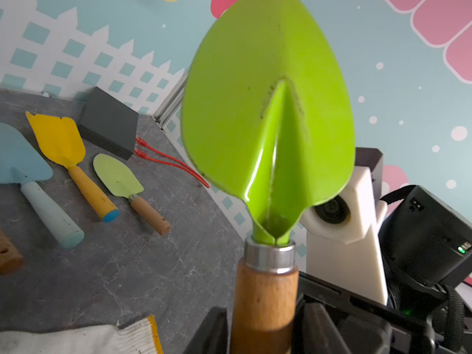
> Along the approach vector, what's the offset from the TCP to the bright green blade @ (268, 104), in centimeters? Digits only.
1.5
> Calculate the tool-frame translation, excluding approach, that aligns the gripper with the bright green blade @ (268, 104). In centimeters, please. Digits only. Positive means right and up.
[+0.2, +7.4]
